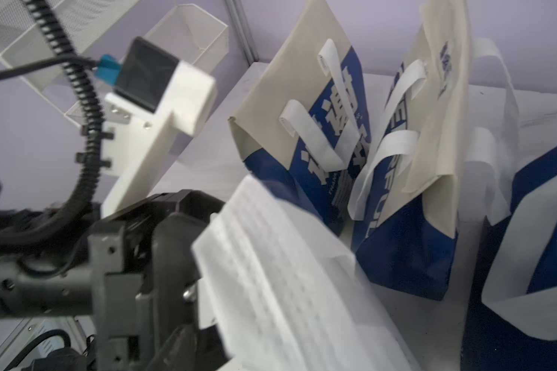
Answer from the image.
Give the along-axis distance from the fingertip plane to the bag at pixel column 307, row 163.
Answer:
Close to 21.7 cm.
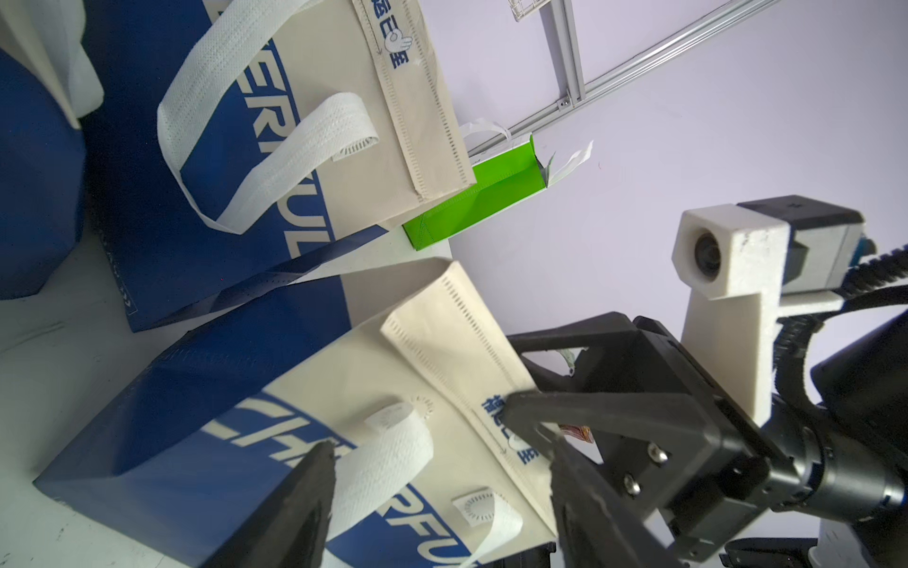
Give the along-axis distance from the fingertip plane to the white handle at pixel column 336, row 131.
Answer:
Close to 11.8 cm.
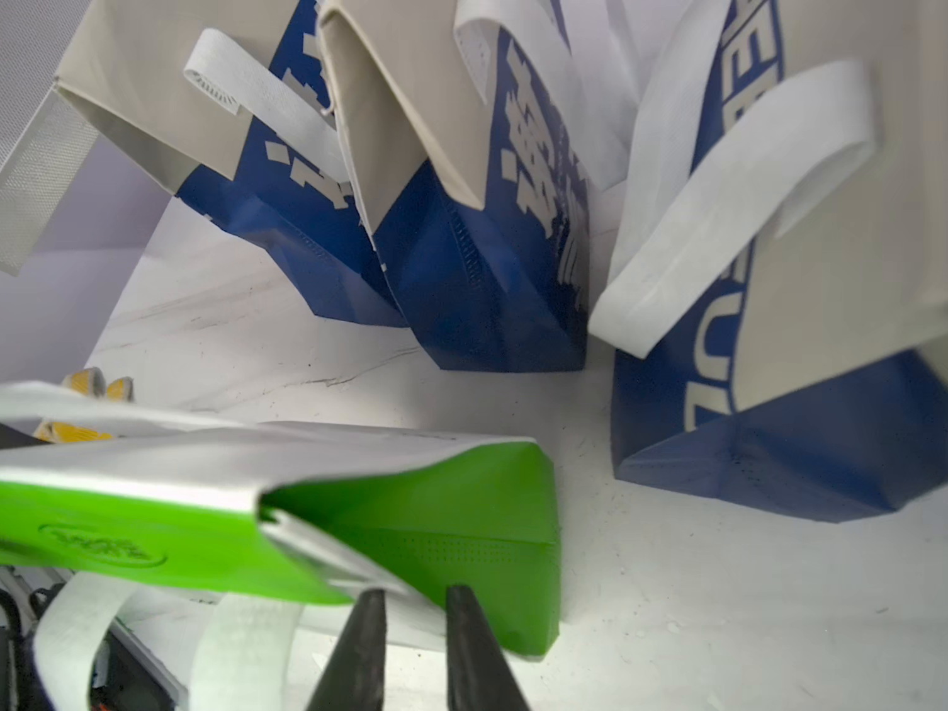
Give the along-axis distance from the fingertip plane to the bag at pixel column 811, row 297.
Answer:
Close to 2.3 cm.
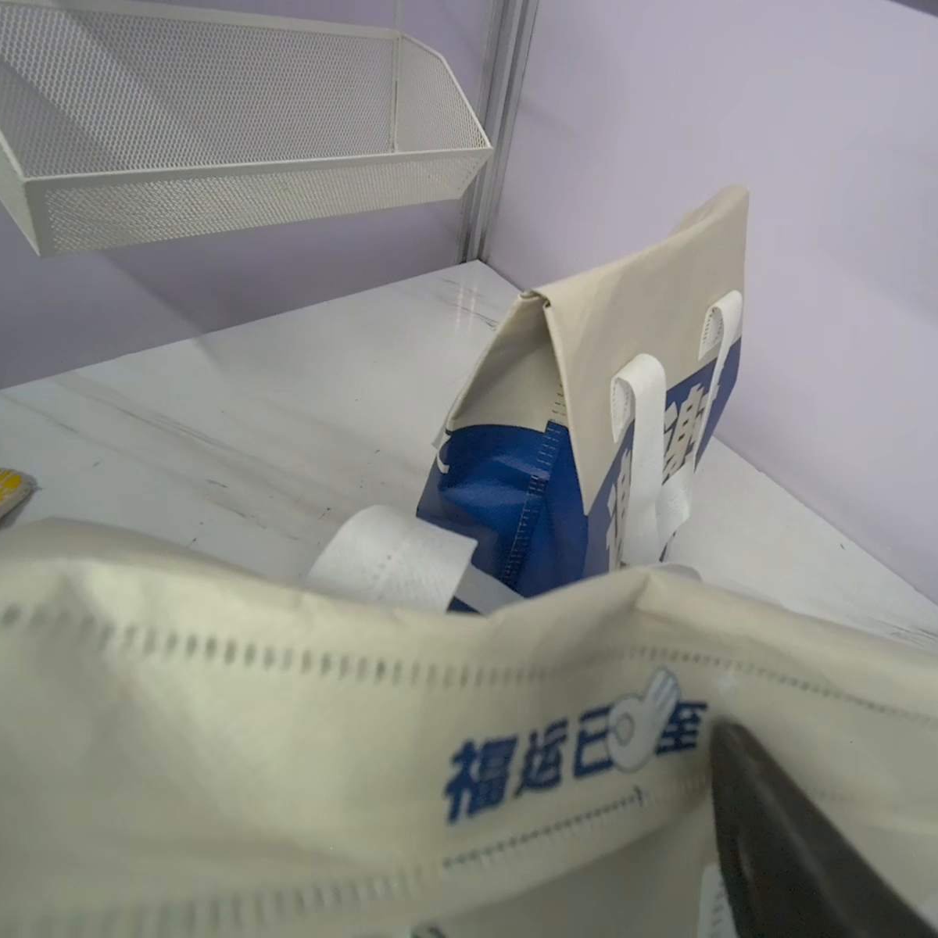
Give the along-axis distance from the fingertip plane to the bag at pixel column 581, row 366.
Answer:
Close to 11.1 cm.
